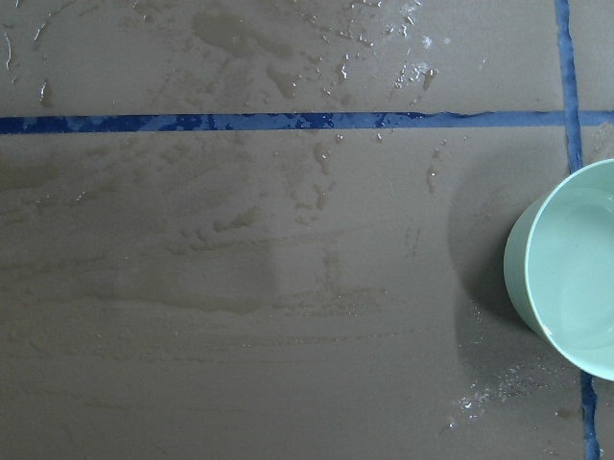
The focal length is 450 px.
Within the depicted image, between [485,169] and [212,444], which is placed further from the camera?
[485,169]

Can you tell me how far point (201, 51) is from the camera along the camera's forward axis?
27.2 cm

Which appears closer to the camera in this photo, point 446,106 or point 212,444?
point 212,444

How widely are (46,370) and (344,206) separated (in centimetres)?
19.8

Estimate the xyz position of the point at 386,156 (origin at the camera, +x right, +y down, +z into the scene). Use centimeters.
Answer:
(4.9, -4.7, 27.7)

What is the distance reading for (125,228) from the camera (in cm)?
26.3

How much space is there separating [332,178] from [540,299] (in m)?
0.148

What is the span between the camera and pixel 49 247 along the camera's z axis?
259 millimetres

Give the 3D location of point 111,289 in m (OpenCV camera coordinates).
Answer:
(-0.114, 0.033, 0.260)

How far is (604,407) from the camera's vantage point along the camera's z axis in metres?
0.279

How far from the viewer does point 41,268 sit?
25.8 centimetres

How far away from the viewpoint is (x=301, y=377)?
0.266 meters

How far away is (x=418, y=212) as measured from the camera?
27.7 cm

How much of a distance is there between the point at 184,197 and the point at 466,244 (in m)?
0.175

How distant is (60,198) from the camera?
0.261 meters

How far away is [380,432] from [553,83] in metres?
0.246

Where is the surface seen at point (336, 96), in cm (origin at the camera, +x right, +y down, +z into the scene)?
(1.8, -8.5, 27.7)

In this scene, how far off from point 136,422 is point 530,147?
29.2 centimetres

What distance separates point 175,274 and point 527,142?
234 millimetres

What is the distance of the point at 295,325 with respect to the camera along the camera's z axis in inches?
10.52
